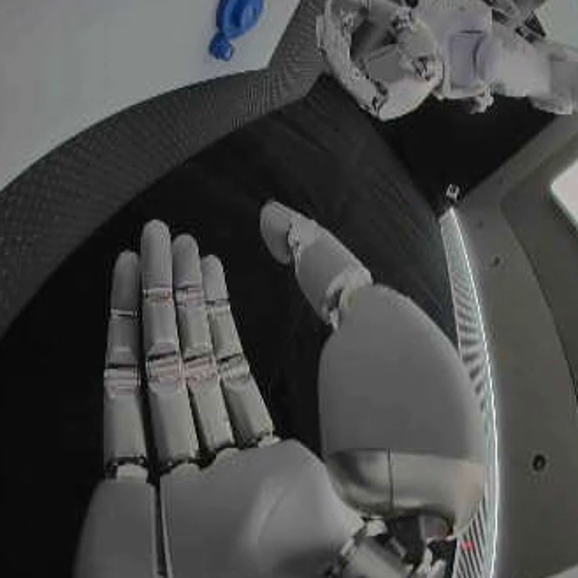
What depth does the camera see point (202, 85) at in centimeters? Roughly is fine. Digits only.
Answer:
24
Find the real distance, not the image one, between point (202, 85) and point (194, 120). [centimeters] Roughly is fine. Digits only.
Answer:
5
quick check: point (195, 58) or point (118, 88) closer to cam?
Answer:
point (118, 88)
